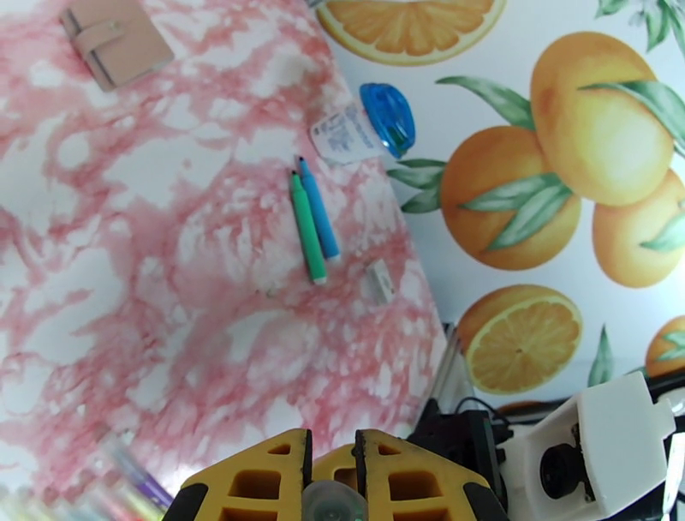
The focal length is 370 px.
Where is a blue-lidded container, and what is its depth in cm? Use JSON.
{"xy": [365, 128], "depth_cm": 38.7}
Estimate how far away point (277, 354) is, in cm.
31.6
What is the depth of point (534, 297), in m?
0.622
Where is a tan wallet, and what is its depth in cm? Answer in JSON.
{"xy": [120, 44], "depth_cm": 20.6}
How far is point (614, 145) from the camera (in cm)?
43.3
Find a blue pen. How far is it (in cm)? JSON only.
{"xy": [326, 237], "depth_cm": 39.6}
